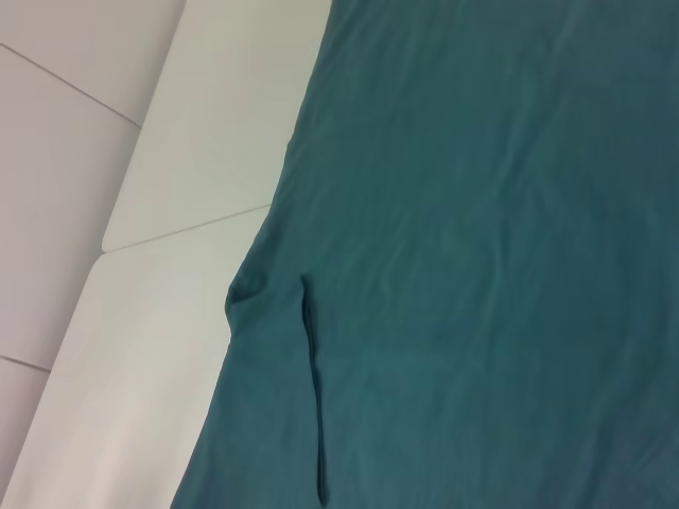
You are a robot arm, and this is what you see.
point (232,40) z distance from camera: 86.3 centimeters
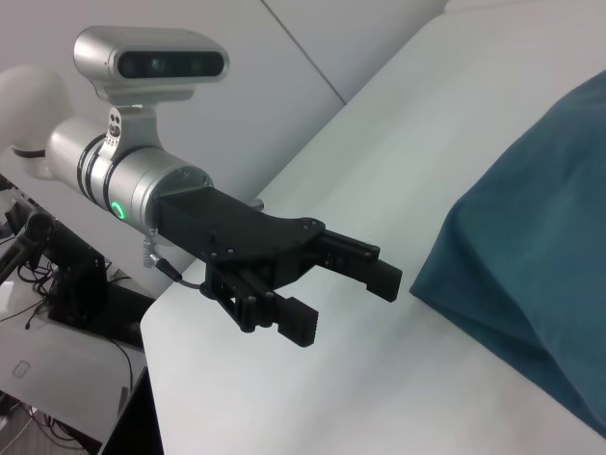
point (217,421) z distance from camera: 50.1 centimeters
